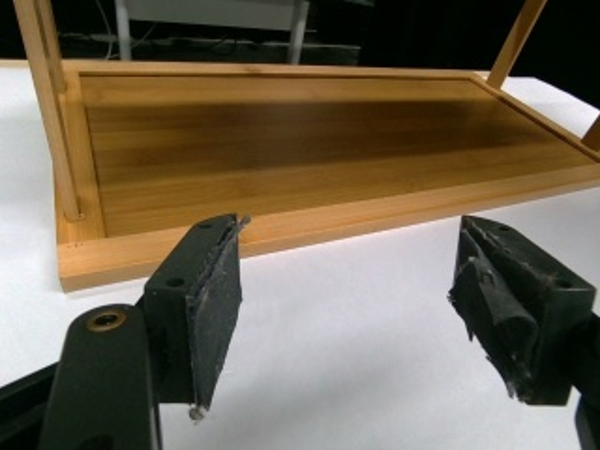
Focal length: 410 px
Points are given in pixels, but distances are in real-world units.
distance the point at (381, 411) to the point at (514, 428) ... 2.3 inches
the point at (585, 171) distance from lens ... 13.7 inches
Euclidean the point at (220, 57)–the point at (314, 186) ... 80.7 inches
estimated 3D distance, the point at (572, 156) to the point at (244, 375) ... 14.7 inches
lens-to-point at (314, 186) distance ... 10.3 inches
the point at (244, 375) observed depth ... 6.4 inches
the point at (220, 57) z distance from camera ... 82.2 inches
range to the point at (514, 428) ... 6.5 inches
